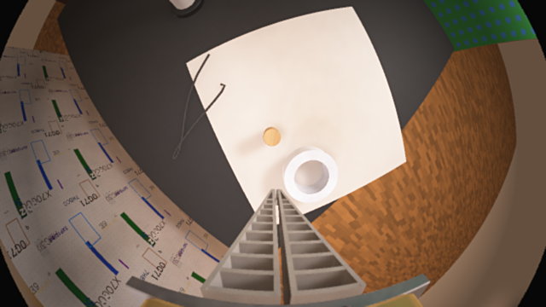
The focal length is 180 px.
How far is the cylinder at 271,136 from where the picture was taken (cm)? About 33.0 cm.
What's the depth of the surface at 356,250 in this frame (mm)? Roughly 1389 mm.
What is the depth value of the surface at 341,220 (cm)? Close to 130.0 cm.
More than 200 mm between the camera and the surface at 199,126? yes
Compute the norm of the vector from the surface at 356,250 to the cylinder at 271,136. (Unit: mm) approx 1618 mm
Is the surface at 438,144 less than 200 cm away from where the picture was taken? yes
